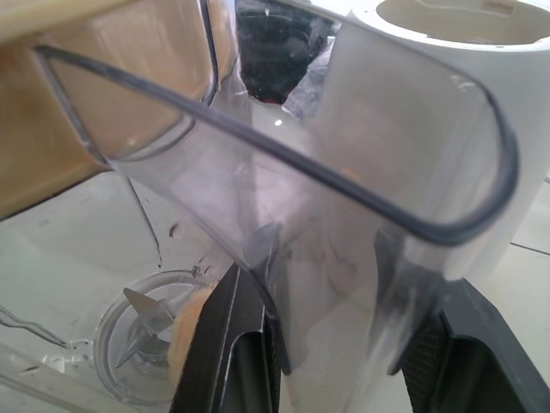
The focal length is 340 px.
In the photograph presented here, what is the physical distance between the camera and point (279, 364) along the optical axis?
0.255 feet

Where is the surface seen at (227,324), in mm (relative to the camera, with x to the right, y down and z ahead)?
(-8, 22, 61)

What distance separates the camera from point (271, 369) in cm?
7.1

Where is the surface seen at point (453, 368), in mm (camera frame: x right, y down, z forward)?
(39, 35, 72)

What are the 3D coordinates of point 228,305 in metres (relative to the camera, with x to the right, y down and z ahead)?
(-0.008, 0.019, 0.065)

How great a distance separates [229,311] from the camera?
0.064 meters

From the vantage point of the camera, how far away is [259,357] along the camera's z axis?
0.218ft

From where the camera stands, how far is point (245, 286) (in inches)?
2.82

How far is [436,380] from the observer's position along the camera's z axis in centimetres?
6.2

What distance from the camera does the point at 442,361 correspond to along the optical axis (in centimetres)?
6.1

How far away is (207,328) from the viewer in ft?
0.198

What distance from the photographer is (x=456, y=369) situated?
0.236 ft
